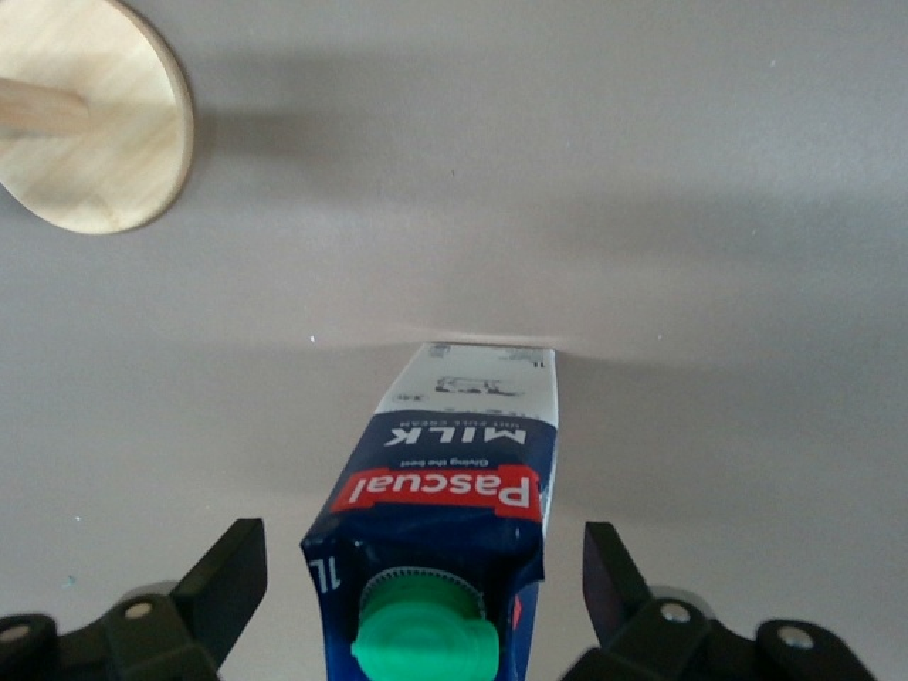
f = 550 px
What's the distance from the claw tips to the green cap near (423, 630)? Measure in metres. approx. 0.039 metres
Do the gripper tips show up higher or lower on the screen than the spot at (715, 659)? higher
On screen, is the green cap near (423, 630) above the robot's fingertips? no
